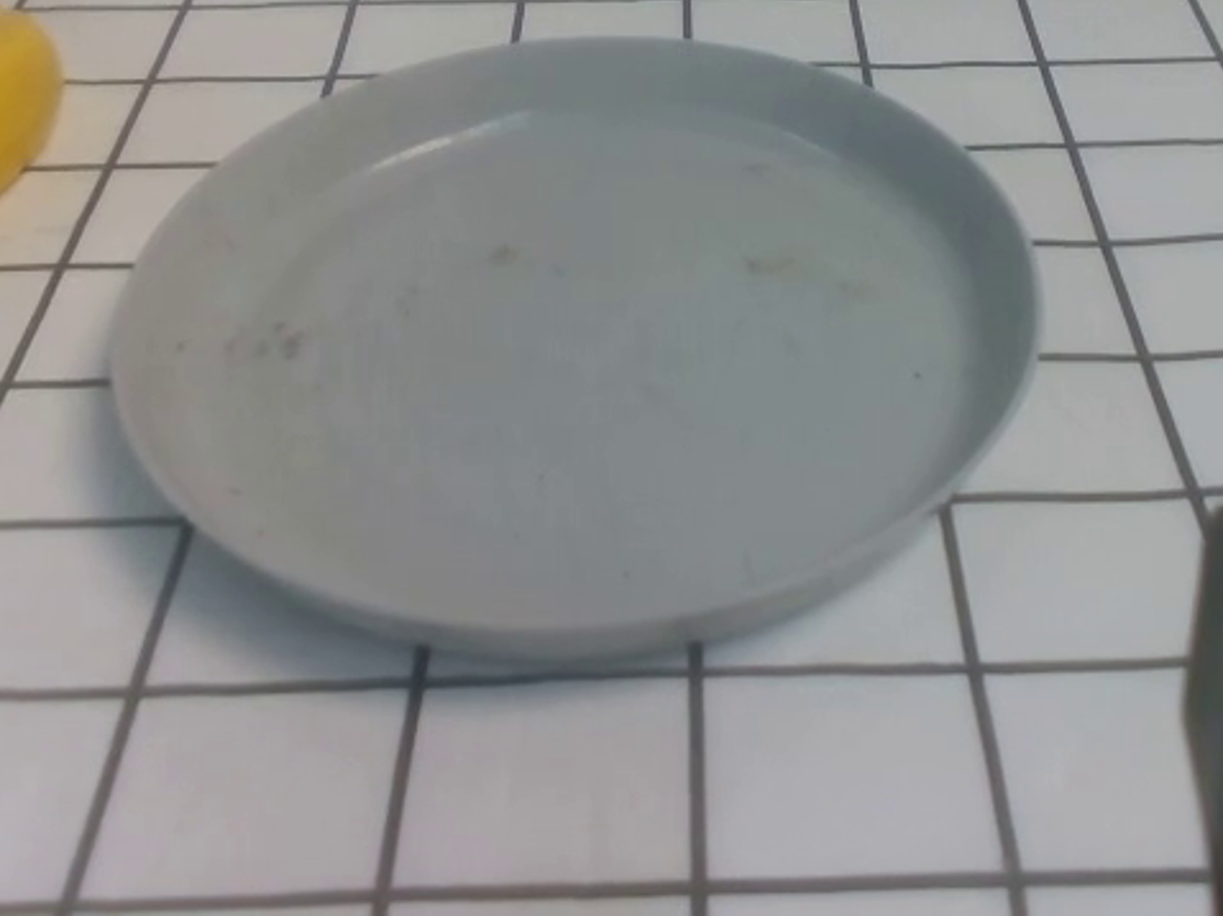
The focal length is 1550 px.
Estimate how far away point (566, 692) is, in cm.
27.5
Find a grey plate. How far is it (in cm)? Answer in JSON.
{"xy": [571, 326], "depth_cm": 34.5}
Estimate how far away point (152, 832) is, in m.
0.256
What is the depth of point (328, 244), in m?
0.365
